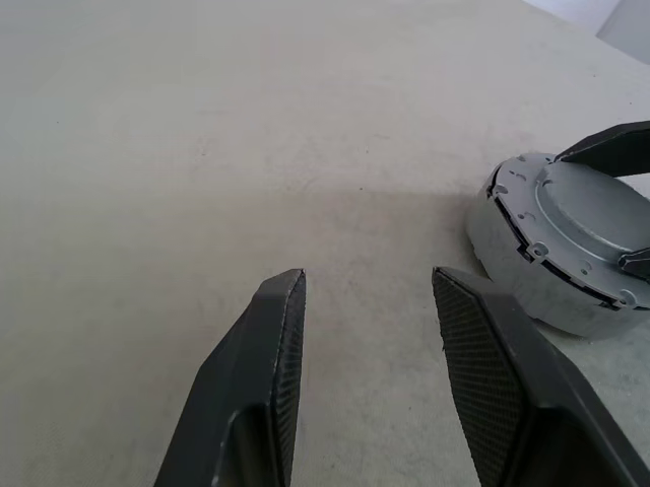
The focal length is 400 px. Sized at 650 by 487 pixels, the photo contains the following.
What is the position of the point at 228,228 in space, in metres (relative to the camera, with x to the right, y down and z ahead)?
(-0.042, -0.008, 0.177)

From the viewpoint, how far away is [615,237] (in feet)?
0.511

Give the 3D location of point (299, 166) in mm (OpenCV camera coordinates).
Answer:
(-13, -43, 211)

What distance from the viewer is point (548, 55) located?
1.342 ft

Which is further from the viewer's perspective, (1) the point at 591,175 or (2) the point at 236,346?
(1) the point at 591,175

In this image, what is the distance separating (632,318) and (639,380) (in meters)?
0.033

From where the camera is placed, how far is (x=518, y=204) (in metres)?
0.170

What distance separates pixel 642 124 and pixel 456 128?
10.9 centimetres

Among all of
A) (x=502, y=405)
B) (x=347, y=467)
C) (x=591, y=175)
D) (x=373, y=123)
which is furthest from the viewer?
(x=373, y=123)

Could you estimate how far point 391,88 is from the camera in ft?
0.962

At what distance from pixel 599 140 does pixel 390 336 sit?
0.142 m

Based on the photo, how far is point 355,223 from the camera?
0.192 metres

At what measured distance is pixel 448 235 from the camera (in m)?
0.198

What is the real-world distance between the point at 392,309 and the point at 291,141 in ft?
0.378

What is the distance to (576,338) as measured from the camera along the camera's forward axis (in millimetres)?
170

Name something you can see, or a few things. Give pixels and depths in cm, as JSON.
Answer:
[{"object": "housing wall", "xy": [527, 288], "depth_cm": 16.2}]

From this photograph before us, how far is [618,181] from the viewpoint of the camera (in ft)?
0.624

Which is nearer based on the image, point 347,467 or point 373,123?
point 347,467
